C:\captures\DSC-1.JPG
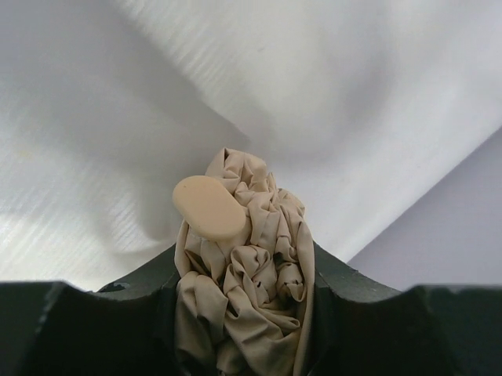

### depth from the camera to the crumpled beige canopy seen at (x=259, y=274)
The camera is 3.5 inches from the crumpled beige canopy seen at (x=259, y=274).

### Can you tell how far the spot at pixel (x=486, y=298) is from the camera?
Looks like 1.3 inches.

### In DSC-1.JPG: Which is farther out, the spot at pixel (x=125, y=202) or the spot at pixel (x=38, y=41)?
Farther: the spot at pixel (x=125, y=202)

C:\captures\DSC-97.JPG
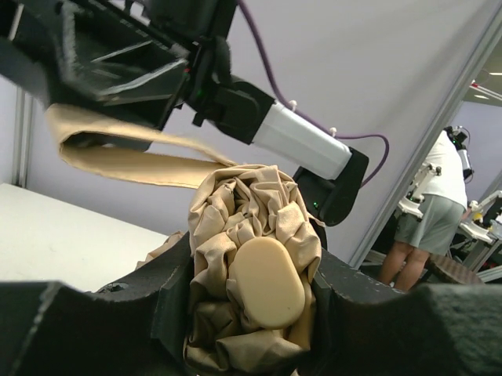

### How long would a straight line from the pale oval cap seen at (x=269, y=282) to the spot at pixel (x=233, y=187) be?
I get 1.3 inches.

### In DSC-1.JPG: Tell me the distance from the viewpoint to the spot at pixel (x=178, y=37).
4.7 inches or so.

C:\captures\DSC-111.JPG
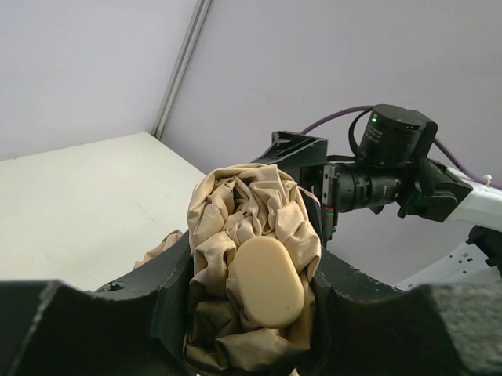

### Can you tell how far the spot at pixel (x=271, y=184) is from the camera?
It's about 4.3 inches away.

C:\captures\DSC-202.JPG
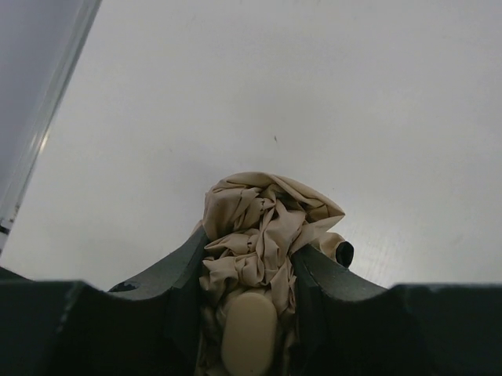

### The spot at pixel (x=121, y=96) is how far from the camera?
Looks like 15.7 inches.

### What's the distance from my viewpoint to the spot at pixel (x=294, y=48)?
It's about 14.6 inches away.

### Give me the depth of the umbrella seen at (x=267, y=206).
Somewhere near 4.4 inches.

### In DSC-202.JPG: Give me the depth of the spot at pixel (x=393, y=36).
The spot at pixel (x=393, y=36) sits about 14.0 inches away.

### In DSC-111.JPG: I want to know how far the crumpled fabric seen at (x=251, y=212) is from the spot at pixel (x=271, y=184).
Straight line: 0.6 inches.

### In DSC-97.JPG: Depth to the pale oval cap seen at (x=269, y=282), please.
Approximately 3.1 inches.

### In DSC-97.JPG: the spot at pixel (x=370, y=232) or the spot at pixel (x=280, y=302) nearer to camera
The spot at pixel (x=280, y=302) is nearer the lens.

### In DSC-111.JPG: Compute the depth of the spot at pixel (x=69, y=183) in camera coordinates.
It's about 25.5 inches away.

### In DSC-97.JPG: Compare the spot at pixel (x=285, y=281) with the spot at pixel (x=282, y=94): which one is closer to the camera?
The spot at pixel (x=285, y=281), it seems.

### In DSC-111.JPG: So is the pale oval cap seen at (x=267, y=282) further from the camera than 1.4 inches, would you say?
yes

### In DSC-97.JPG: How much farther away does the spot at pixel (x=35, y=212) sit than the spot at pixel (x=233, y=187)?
About 26.2 inches.

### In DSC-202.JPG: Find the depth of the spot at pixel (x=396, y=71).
13.9 inches, roughly.

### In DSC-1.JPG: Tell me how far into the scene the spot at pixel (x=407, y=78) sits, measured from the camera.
9.9 inches, roughly.

